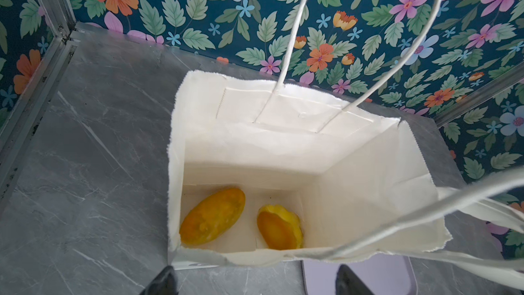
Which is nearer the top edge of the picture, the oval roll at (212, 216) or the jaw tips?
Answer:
the oval roll at (212, 216)
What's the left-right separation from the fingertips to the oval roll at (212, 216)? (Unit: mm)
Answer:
left 66
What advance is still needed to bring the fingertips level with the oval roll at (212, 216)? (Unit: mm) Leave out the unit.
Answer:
194
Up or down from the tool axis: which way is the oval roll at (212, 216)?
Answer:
down
